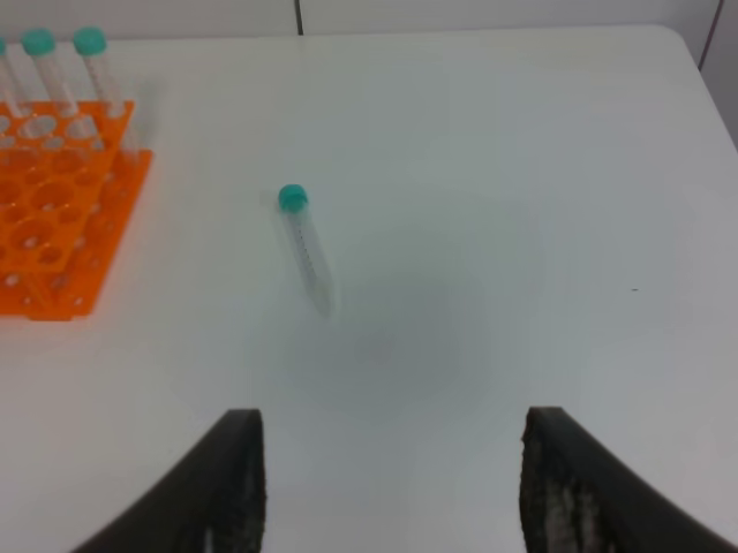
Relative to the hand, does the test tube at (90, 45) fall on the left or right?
The test tube at (90, 45)? left.
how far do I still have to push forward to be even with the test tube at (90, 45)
It's 201 mm.
